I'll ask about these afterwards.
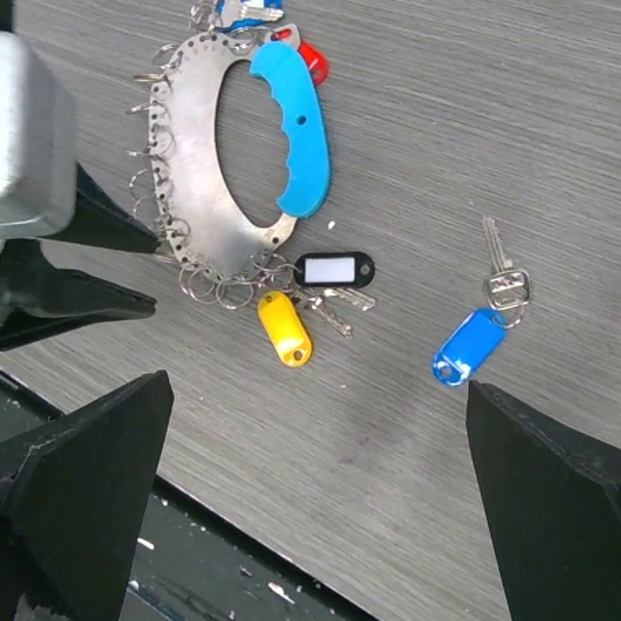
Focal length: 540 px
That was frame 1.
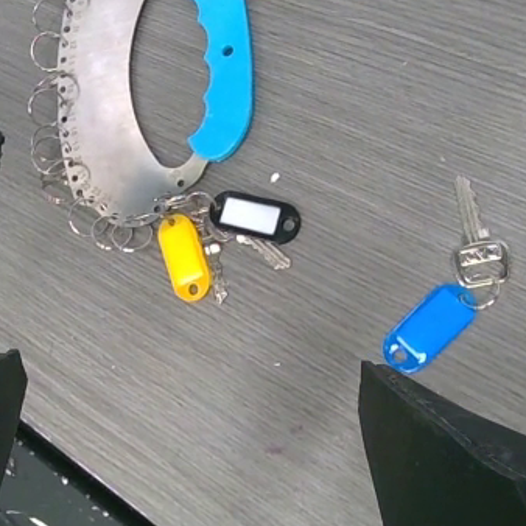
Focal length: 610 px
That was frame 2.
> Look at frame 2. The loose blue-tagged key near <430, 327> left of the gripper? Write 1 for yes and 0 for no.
0
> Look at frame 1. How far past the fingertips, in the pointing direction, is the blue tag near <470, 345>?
Something like 9.9 cm.
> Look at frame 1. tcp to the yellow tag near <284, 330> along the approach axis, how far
12.2 cm.
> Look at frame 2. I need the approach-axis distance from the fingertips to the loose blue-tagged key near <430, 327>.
About 8.9 cm along the axis.
